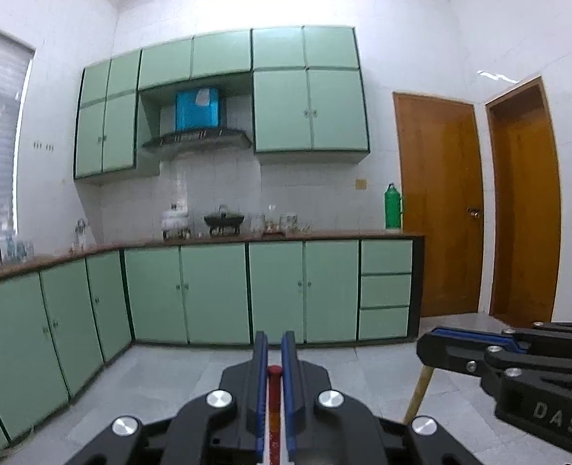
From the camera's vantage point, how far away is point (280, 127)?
197.7 cm

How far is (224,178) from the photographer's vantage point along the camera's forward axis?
8.072 ft

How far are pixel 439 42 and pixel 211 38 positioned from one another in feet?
7.20

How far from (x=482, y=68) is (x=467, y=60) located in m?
0.21

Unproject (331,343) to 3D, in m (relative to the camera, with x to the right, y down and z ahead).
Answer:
(0.318, 0.752, 1.954)

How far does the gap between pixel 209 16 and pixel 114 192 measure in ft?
6.40

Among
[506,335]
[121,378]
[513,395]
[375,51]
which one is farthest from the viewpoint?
[375,51]

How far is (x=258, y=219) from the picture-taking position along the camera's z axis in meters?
2.05

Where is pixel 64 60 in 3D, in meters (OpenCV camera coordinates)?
(-1.796, -1.513, 1.705)

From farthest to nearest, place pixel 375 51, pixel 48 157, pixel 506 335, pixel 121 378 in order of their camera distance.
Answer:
pixel 375 51 > pixel 48 157 > pixel 121 378 > pixel 506 335

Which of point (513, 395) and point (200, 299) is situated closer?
point (513, 395)

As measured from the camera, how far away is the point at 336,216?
245.5cm

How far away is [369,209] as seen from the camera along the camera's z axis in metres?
2.45

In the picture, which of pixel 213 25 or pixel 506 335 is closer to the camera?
pixel 506 335

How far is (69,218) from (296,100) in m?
1.96

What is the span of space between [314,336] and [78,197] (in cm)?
220.7

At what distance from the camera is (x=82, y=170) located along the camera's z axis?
203.4 centimetres

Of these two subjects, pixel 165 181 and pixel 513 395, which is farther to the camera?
pixel 165 181

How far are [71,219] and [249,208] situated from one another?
150.9cm

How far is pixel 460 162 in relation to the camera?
2406 millimetres

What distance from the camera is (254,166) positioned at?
2.45 m

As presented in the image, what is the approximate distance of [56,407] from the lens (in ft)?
3.27

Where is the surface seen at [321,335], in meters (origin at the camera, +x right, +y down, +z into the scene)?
(0.244, 0.689, 1.952)
